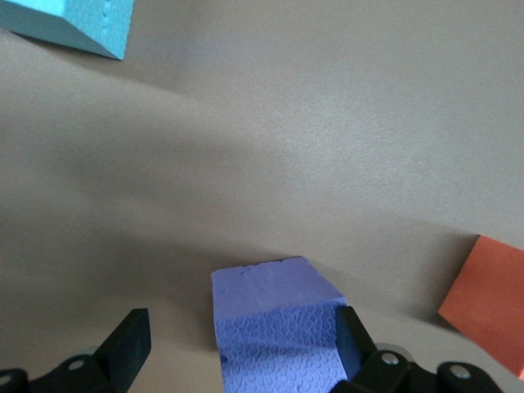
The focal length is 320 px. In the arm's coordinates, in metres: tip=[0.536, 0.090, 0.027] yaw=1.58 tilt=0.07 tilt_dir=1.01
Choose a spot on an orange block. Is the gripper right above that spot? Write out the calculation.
Orange block: pixel (483, 304)
Where the gripper would land: (243, 313)
Offset right in the image ≈ 0.141 m
Offset up in the image ≈ -0.009 m (measured parallel to the ground, though from here the point appears above the landing spot)
Image right, in the arm's axes = (cos(yaw), sin(yaw)) = (cos(1.58), sin(1.58)) = (-0.009, 1.000)
Image up, in the arm's axes = (-sin(yaw), cos(yaw)) = (-1.000, -0.009)
Move = offset right * image right + offset up * image up = 0.141 * (-0.009, 1.000) + (-0.009) * (-1.000, -0.009) = (0.008, 0.141) m
Goal = tip + move = (0.536, 0.090) + (0.008, 0.141) = (0.544, 0.231) m
Distance to move = sqrt(0.008^2 + 0.141^2) = 0.141 m
Lined up (within 0.02 m)? 0.141 >= 0.02, so no
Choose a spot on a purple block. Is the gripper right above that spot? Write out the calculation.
Purple block: pixel (273, 307)
Where the gripper would land: (243, 313)
Offset right in the image ≈ 0.014 m
Offset up in the image ≈ 0.014 m
Image right, in the arm's axes = (cos(yaw), sin(yaw)) = (cos(1.58), sin(1.58)) = (-0.009, 1.000)
Image up, in the arm's axes = (-sin(yaw), cos(yaw)) = (-1.000, -0.009)
Move = offset right * image right + offset up * image up = 0.014 * (-0.009, 1.000) + 0.014 * (-1.000, -0.009) = (-0.014, 0.014) m
Goal = tip + move = (0.536, 0.090) + (-0.014, 0.014) = (0.522, 0.104) m
Distance to move = sqrt((-0.014)^2 + 0.014^2) = 0.01980 m
Lined up (within 0.02 m)? 0.01980 < 0.02, so yes
